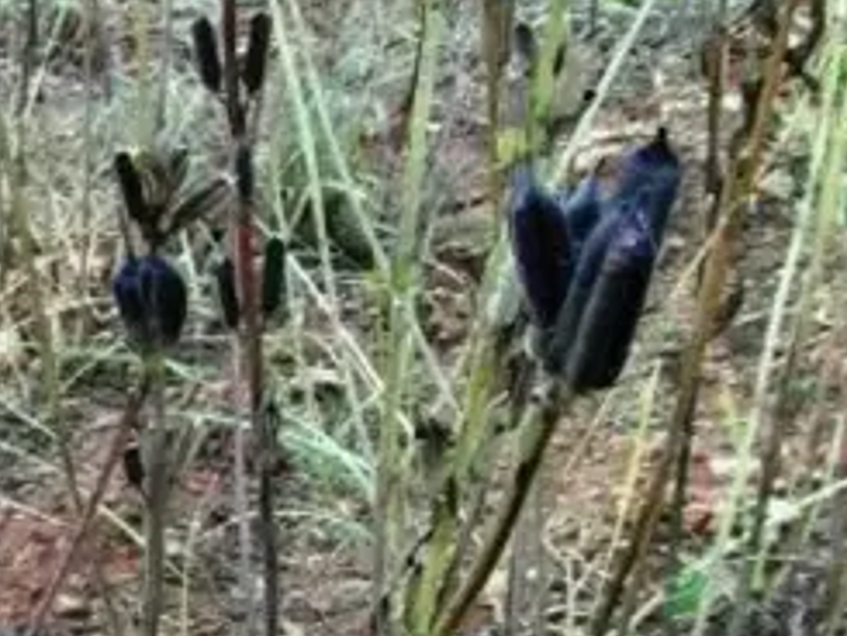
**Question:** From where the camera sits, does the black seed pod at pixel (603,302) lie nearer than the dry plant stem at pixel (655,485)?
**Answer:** yes

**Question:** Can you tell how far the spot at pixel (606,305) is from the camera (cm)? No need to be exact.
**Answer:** 41 cm

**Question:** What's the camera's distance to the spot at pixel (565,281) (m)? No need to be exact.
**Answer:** 0.43 m

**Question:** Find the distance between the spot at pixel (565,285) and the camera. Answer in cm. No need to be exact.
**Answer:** 43 cm

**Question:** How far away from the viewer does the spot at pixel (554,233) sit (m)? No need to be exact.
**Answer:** 0.43 m

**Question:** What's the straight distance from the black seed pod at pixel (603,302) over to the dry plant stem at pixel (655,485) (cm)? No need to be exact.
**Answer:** 11 cm

